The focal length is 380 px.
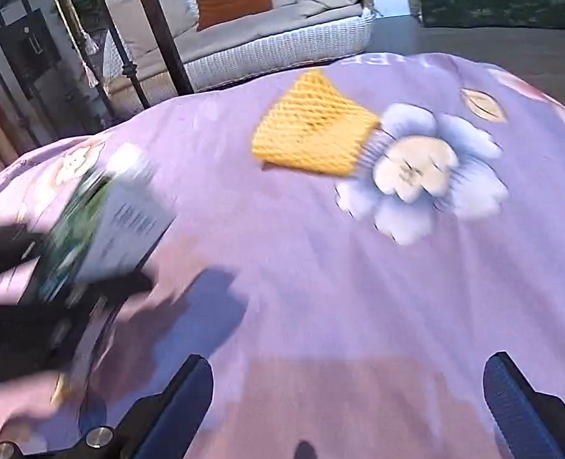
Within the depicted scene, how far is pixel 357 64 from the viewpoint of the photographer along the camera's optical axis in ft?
1.255

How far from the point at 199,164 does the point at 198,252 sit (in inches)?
4.34

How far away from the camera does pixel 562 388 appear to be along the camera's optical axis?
0.422ft

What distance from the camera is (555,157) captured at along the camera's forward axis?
0.724 feet

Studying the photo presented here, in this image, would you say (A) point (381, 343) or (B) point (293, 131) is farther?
(B) point (293, 131)

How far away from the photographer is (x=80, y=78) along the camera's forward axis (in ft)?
5.254

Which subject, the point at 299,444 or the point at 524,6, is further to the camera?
the point at 524,6

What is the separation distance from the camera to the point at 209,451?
0.171 metres

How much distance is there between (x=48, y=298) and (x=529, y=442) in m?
0.186

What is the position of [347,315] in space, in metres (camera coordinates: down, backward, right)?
(0.047, -0.207, 0.035)

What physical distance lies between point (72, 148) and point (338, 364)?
1.667ft

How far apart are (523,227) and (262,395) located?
0.177 metres

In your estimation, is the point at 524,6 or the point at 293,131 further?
the point at 524,6

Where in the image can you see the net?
(315, 131)

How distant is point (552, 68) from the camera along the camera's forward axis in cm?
127.4

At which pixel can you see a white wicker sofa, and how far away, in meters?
[249,16], 1.551 meters

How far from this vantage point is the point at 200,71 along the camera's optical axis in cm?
135.6

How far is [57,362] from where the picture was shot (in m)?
0.143

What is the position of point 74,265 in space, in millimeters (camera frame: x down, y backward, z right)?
(14, -159, -97)
